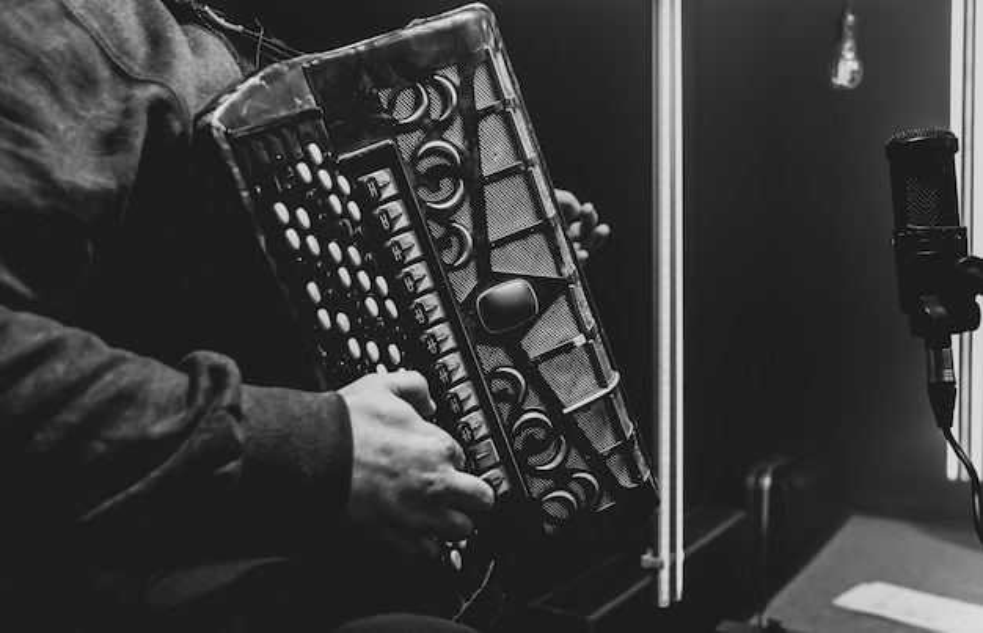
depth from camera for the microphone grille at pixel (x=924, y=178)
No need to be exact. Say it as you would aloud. One thousand eighty-five millimetres.
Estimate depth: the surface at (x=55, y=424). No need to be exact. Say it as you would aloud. Eight hundred sixty millimetres.
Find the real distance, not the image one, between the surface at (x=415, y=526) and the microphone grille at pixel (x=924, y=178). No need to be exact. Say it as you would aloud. Four hundred forty-one millimetres.
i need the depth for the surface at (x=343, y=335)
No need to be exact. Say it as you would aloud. Nine hundred seventy-eight millimetres.
